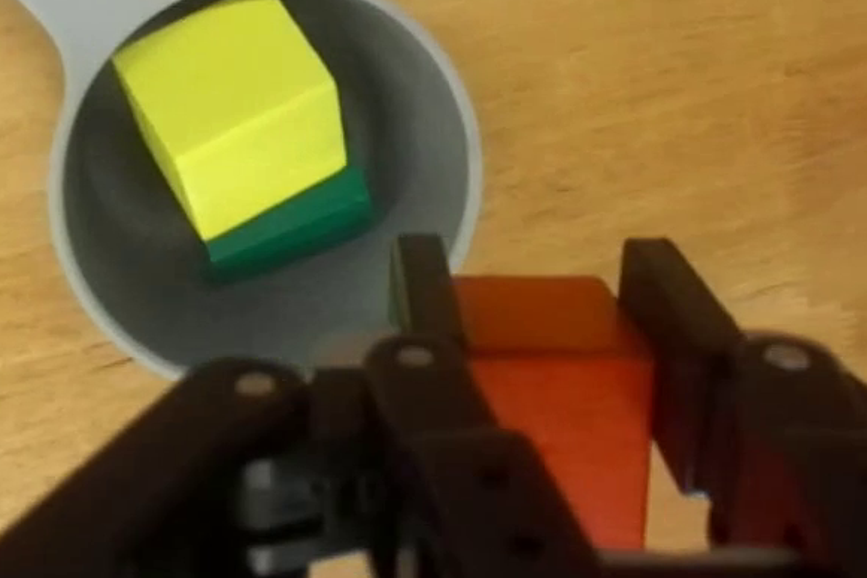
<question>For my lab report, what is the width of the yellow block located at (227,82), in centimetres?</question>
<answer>3.7 centimetres</answer>
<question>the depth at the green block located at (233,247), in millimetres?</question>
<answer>240 millimetres</answer>
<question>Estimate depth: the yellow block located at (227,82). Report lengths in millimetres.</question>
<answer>208 millimetres</answer>
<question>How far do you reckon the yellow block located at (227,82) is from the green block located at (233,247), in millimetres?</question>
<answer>46 millimetres</answer>
